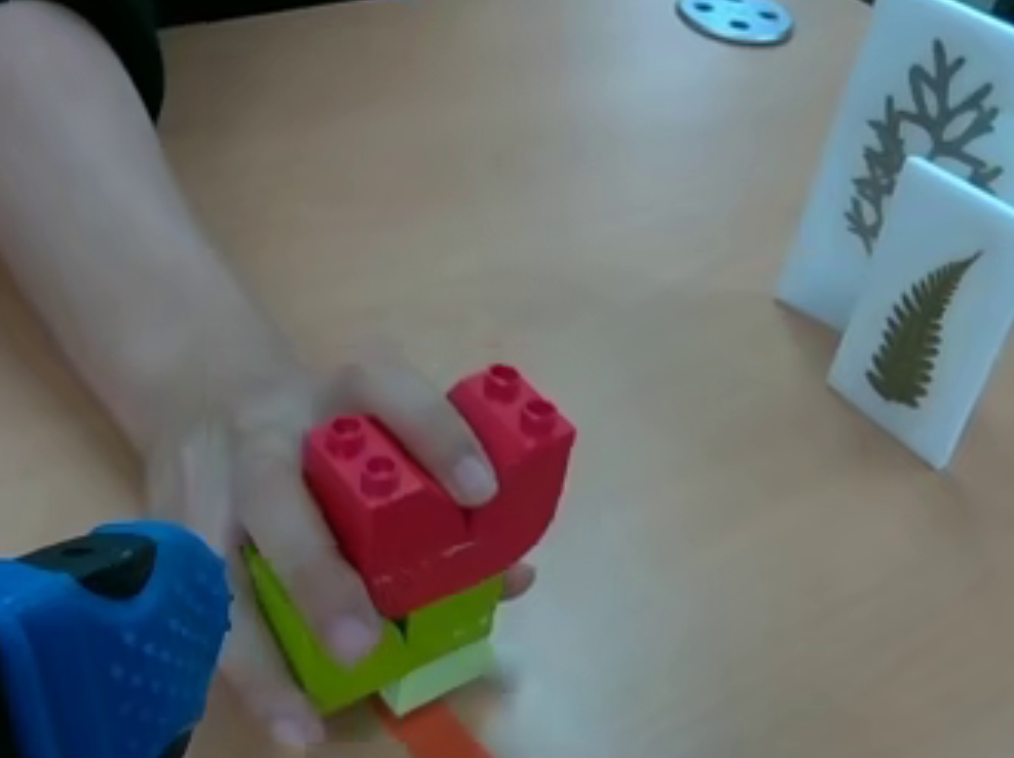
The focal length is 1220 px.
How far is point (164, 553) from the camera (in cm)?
10.0
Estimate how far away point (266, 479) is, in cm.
31.8
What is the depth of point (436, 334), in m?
0.488
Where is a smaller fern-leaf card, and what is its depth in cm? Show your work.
Position in the image: (913, 340)
Edges: (891, 398), (940, 265)
Size in the image = sqrt((940 - 891)**2 + (398 - 265)**2) = 142 px
Actual size ~ 5.7 cm
Distance from the camera = focal length * actual size / size in the image = 1220 * 5.7 / 142 = 49.0 cm
